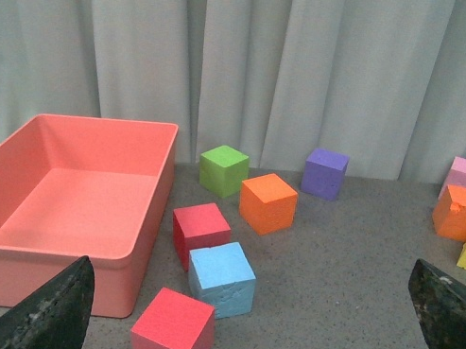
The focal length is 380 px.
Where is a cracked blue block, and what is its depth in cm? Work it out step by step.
Position in the image: (221, 280)
Edge pixels: (216, 246), (229, 316)
Size in pixels = sqrt((229 - 216)^2 + (316 - 246)^2) = 71 px
True size ≈ 8.0 cm
Depth = focal length * true size / size in pixels = 380 * 8.0 / 71 = 42.8 cm
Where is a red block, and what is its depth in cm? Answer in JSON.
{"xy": [171, 337], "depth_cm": 33.6}
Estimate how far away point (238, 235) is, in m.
0.56
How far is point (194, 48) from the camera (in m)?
0.63
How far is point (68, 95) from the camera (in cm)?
68.0
